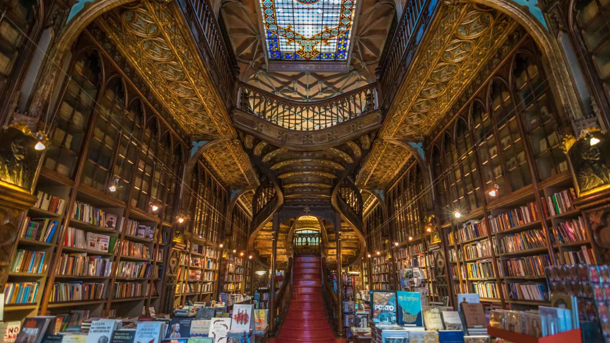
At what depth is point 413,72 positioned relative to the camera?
183 inches

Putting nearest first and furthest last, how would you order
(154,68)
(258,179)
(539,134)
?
(539,134) < (154,68) < (258,179)

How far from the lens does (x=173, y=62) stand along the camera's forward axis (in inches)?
176

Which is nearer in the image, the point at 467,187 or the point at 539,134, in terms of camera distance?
the point at 539,134

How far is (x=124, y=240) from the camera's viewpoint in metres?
4.71

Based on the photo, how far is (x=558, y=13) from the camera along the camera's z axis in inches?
128

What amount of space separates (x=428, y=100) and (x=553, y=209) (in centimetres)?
271

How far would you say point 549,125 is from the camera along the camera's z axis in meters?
3.67

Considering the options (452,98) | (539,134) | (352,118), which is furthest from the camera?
(352,118)

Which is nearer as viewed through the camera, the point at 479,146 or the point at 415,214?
the point at 479,146

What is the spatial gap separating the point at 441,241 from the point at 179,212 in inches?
209

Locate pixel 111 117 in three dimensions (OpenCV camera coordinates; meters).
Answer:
(-2.77, -0.77, 4.37)

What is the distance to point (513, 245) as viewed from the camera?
4.16 metres

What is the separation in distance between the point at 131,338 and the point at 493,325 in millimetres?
2346

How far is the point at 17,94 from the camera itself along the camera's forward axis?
2742 mm

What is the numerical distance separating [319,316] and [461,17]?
7230 millimetres

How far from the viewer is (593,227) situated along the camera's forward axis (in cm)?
285

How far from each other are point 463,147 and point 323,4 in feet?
19.6

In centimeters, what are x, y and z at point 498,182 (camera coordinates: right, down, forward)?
(288, 17, 455)

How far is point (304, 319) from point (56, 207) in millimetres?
6143

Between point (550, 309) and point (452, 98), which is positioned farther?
point (452, 98)

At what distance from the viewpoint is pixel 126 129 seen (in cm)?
479

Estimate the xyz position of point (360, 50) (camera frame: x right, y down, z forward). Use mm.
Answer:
(1953, -4251, 10727)
